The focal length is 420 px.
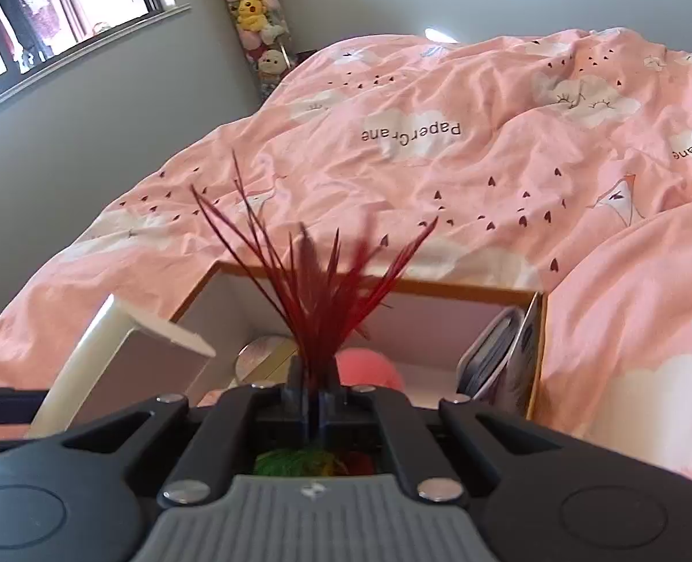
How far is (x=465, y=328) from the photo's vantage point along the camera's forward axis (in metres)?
0.33

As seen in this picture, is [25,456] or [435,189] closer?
[25,456]

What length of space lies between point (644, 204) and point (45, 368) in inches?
28.16

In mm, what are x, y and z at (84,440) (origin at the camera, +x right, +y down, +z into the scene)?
(-49, 31, 67)

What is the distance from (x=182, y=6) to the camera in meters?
1.70

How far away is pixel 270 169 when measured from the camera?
0.72 m

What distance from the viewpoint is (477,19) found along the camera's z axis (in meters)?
1.70

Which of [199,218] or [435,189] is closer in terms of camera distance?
[435,189]

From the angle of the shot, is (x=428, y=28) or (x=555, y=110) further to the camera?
(x=428, y=28)

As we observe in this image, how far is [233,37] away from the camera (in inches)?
79.30

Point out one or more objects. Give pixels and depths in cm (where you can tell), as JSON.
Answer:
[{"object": "feather shuttlecock", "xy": [316, 302]}, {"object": "box", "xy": [466, 288], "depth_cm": 30.1}]

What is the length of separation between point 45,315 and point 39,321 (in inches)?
0.50

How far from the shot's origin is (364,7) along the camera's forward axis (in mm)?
1872

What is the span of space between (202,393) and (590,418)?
1.125 feet

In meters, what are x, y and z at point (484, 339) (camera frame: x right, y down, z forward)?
(0.093, 0.040, 0.278)

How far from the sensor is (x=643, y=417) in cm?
22.2

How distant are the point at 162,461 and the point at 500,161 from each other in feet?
1.97

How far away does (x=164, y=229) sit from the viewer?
600mm
